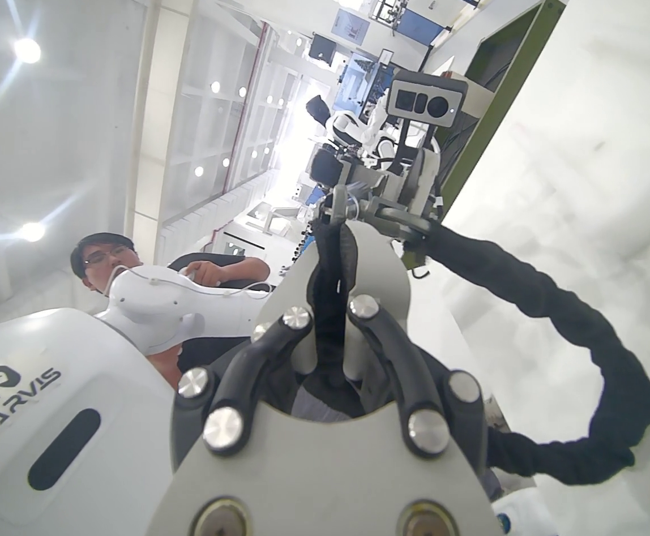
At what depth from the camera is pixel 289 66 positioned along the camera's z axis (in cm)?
558.3

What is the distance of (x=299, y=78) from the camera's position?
226.02 inches

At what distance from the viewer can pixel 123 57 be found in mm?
3037

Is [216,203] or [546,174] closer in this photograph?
[546,174]

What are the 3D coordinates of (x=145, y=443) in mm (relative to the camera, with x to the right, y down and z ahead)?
(-177, 173, 267)

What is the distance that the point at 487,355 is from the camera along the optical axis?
34.7cm

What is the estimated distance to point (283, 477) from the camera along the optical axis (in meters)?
0.053

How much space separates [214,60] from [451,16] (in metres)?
4.021

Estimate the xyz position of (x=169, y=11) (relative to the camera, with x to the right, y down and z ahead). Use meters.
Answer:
(-1.989, -3.252, 3.044)

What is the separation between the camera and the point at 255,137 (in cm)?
615.4

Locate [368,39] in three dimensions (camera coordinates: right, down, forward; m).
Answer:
(0.769, -4.055, 4.442)

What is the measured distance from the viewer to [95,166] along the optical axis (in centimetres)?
339.7

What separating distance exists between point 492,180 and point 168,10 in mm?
4651

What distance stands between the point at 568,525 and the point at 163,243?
604.8cm

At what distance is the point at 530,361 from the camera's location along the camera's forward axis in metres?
0.286

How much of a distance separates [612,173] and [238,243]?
6391mm

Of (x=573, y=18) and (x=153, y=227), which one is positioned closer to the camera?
(x=573, y=18)

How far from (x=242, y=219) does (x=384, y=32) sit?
4692mm

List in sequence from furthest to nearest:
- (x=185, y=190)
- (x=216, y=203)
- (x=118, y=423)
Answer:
(x=216, y=203)
(x=185, y=190)
(x=118, y=423)

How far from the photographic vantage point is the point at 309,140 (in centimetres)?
599.6

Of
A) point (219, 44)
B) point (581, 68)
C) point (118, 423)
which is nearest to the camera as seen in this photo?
point (118, 423)

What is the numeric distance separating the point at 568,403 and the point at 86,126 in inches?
180.19

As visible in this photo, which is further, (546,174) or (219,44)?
(219,44)
